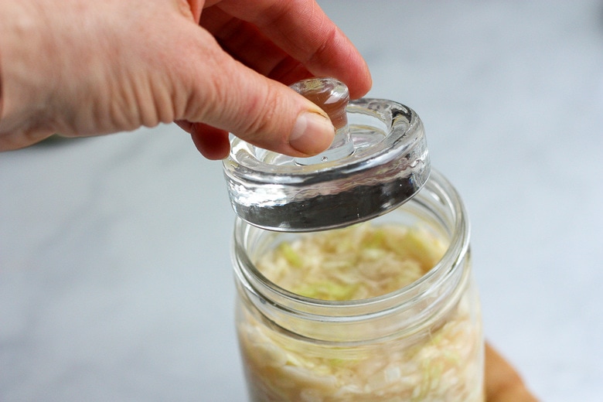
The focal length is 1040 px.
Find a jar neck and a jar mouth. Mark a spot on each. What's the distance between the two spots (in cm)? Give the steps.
Jar neck: pixel (376, 308), depth ≈ 35.1 cm
Jar mouth: pixel (377, 304), depth ≈ 34.9 cm
Offset in the image plane ≈ 0.2 cm
Depth offset = 35.1 − 34.9 = 0.2 cm
Distance = √(offset in the image plane² + depth offset²) = √(0.2² + 0.2²) = 0.3 cm
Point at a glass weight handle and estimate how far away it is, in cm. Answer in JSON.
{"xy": [335, 112], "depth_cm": 34.4}
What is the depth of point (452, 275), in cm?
36.3
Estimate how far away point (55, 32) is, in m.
0.295
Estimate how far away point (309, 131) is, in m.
0.328
